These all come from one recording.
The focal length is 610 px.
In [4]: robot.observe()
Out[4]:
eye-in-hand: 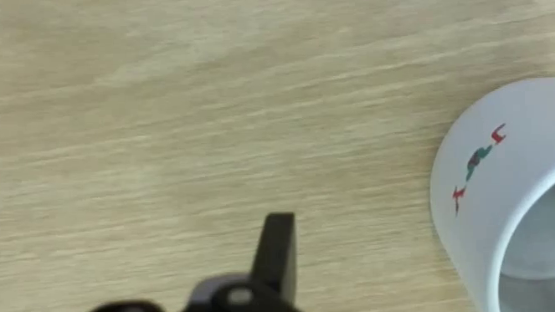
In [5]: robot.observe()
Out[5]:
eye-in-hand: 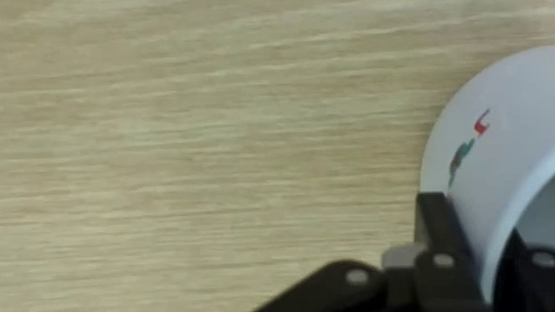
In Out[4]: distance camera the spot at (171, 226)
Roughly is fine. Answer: 0.30 metres from the camera.
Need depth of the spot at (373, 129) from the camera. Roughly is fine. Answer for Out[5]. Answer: 0.23 metres or so.
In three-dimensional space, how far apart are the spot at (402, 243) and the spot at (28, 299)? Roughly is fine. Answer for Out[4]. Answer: Around 0.18 metres.
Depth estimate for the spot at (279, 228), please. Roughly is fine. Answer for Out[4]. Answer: 0.14 metres, roughly.
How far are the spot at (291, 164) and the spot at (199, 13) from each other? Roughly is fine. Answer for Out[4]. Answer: Somewhere around 0.08 metres.
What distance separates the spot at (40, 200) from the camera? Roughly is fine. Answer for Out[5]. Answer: Estimated at 0.25 metres.
